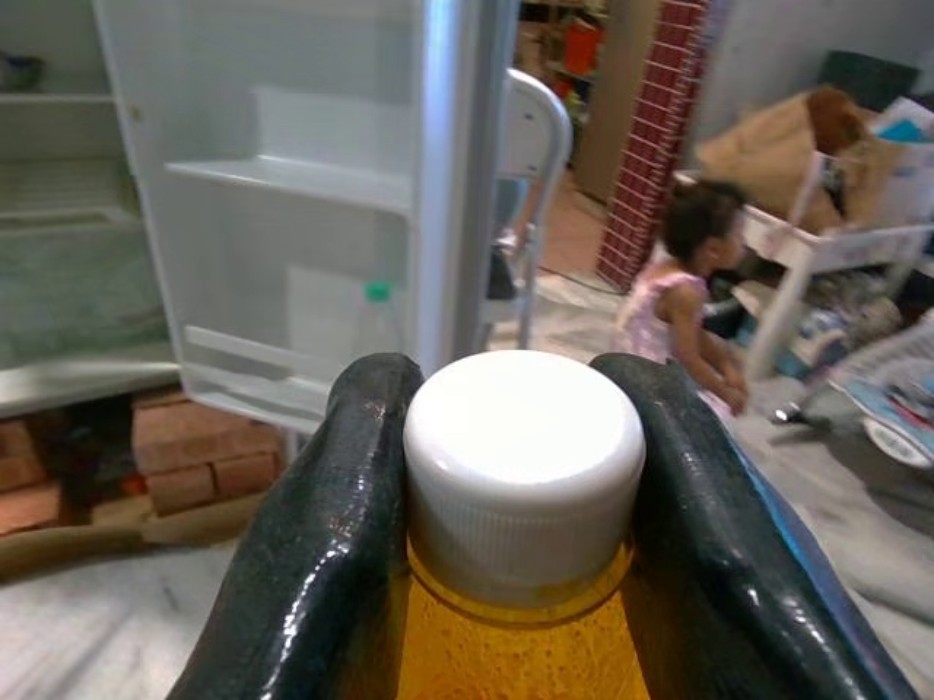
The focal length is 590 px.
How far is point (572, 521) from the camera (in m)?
0.06
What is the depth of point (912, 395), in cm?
118.7
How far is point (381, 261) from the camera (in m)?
0.73
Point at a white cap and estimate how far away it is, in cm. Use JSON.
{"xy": [527, 445], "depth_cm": 6.7}
